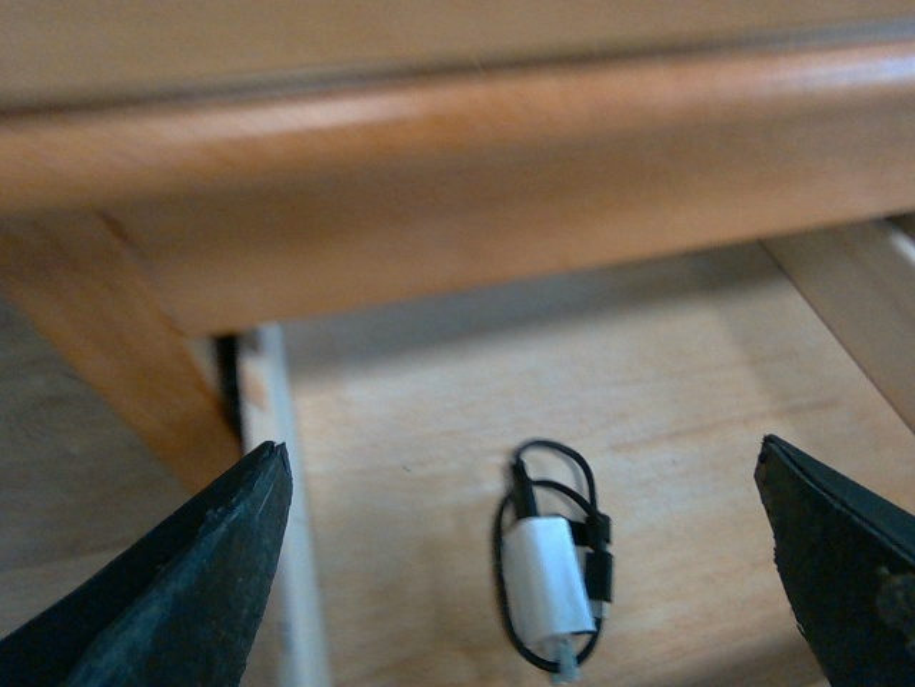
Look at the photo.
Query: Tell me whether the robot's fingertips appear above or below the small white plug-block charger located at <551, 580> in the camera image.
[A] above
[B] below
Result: [A] above
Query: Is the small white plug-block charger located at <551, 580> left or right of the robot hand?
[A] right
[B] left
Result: [A] right
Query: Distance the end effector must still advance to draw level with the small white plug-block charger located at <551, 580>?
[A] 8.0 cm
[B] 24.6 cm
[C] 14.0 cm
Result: [A] 8.0 cm
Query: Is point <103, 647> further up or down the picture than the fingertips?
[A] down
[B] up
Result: [A] down
